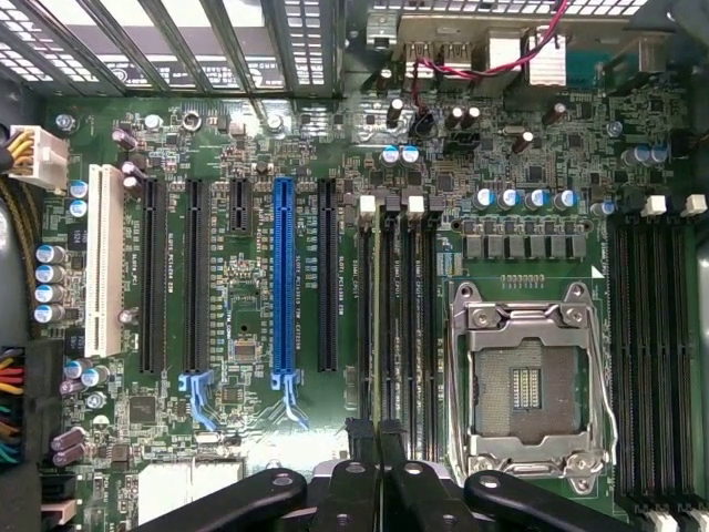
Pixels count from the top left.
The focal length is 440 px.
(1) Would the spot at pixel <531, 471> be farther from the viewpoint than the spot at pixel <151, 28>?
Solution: yes
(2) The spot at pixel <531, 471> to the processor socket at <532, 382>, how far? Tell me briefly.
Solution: Close to 4.2 centimeters.
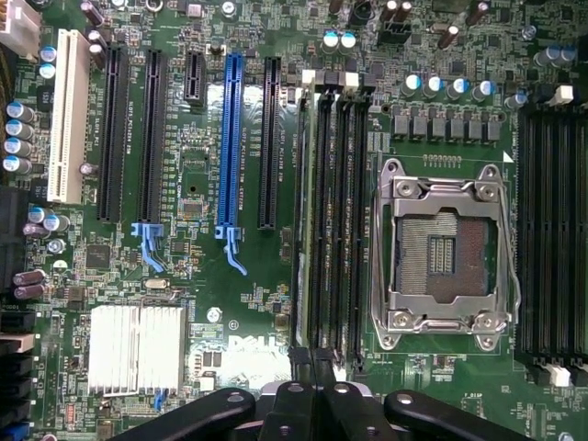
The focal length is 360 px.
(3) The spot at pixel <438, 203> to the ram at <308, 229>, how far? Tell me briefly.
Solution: Close to 7.1 centimeters.
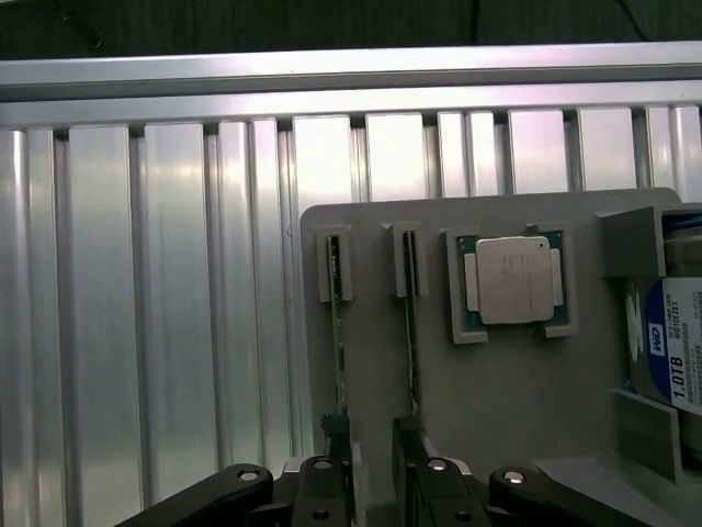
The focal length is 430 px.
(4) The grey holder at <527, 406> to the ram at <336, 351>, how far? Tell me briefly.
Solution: Close to 10.8 centimeters.
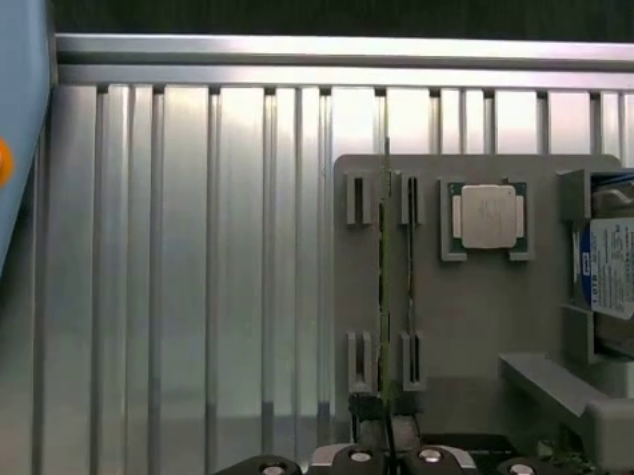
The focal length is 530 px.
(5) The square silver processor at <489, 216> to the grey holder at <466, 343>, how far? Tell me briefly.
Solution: Close to 9.1 centimeters.
